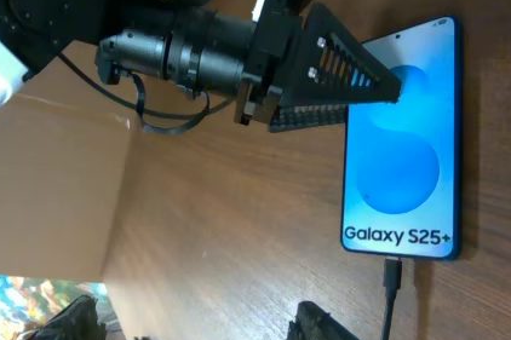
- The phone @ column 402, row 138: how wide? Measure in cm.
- The phone @ column 402, row 138: about 8.1 cm.
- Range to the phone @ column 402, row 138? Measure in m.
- Roughly 0.268 m.
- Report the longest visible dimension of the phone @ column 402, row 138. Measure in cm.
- close to 16.0 cm
